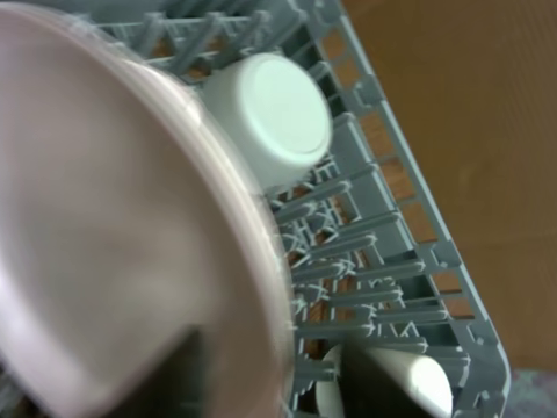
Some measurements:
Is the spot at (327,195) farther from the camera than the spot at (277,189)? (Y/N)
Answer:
Y.
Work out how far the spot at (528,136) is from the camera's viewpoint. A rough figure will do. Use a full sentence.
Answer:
The range from the camera to the spot at (528,136) is 461 millimeters.
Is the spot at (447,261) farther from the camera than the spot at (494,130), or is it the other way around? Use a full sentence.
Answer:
Between the spot at (447,261) and the spot at (494,130), the more distant from the lens is the spot at (494,130).
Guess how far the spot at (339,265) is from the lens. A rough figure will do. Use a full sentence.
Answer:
In camera coordinates, the spot at (339,265) has a depth of 361 millimeters.
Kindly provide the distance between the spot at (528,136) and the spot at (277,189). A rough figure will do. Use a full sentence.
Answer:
The real-world distance between the spot at (528,136) and the spot at (277,189) is approximately 348 millimeters.
